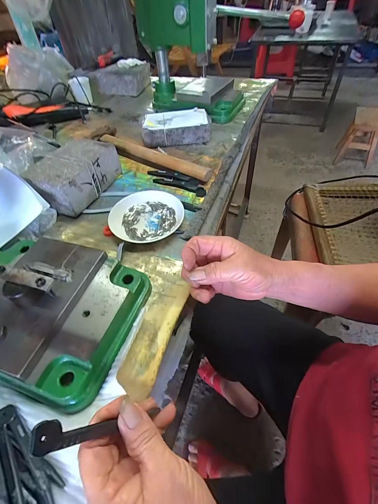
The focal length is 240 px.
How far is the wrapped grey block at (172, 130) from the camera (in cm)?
56.3
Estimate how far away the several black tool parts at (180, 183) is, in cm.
46.4
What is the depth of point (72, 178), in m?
0.415
